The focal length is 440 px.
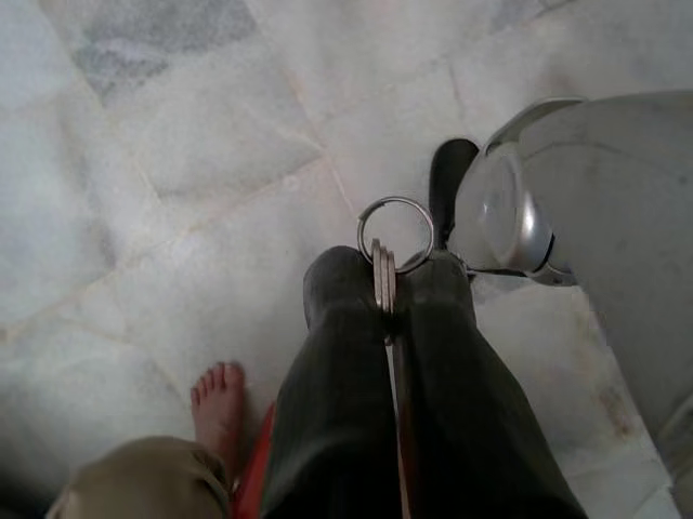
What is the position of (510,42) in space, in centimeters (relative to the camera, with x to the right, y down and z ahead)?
(20.7, -27.9, 55.9)

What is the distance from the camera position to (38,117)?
0.622 metres

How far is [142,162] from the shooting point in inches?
24.87

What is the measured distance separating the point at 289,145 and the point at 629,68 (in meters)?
0.448

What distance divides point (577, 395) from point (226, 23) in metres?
0.727

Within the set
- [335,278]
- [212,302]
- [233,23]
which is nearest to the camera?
[335,278]

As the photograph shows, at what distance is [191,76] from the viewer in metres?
0.601

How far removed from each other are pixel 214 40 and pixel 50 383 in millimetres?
598

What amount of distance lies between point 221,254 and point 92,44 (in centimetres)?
33.4

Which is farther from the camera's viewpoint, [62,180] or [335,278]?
[62,180]

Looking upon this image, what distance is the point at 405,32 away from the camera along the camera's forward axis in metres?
0.569

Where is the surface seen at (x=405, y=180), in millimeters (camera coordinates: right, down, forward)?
(78, -111, 607)

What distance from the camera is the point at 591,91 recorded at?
56.2cm

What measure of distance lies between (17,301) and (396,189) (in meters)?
0.610

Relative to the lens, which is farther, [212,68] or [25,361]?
[25,361]

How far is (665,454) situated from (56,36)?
769 millimetres

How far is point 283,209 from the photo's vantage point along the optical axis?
2.047 ft

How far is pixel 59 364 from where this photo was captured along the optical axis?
71.0cm

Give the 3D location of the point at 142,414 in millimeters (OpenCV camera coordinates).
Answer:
(-337, 252, 719)

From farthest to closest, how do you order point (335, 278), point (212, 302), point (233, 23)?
point (212, 302), point (233, 23), point (335, 278)

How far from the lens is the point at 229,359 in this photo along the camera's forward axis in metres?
0.682

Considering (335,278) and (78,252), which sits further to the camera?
(78,252)

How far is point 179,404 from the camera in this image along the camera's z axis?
706 mm
